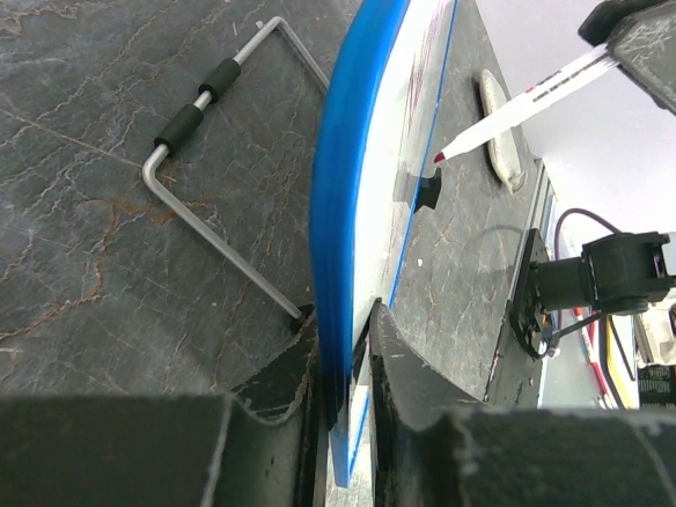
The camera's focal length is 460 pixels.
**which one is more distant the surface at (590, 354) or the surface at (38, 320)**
My answer is the surface at (590, 354).

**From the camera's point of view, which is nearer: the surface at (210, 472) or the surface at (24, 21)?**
The surface at (210, 472).

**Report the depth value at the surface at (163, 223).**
The surface at (163, 223) sits about 194 mm away.

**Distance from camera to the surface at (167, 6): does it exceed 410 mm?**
no

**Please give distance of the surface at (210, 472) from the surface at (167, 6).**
My estimate is 237 mm.

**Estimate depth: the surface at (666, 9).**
Depth: 151 mm.

